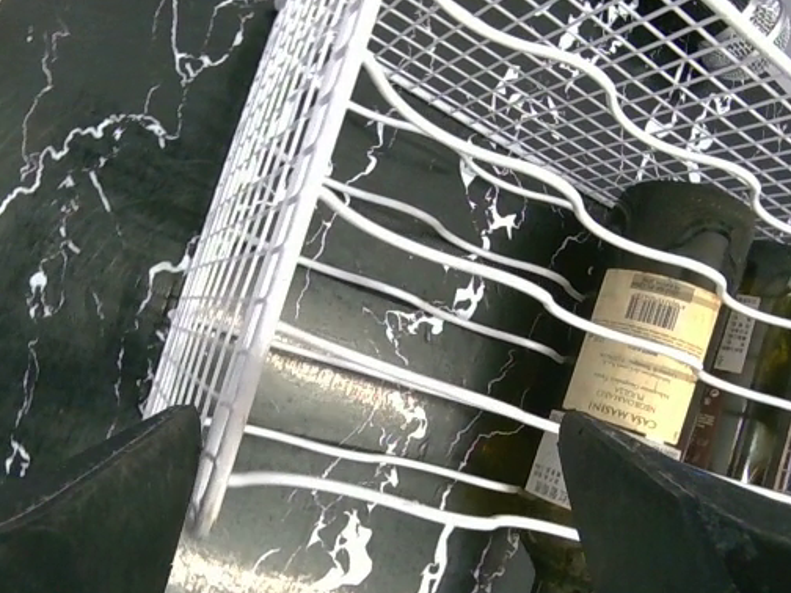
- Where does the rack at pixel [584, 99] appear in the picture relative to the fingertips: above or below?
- Above.
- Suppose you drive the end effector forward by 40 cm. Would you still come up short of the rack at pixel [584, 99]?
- Nope.
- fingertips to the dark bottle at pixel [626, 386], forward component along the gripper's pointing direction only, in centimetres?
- Approximately 9.7 cm.
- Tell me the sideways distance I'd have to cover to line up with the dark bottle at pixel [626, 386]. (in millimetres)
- Right by 119 mm.
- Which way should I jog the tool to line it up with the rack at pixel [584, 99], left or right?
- Right.
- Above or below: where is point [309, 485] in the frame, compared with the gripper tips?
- Below.
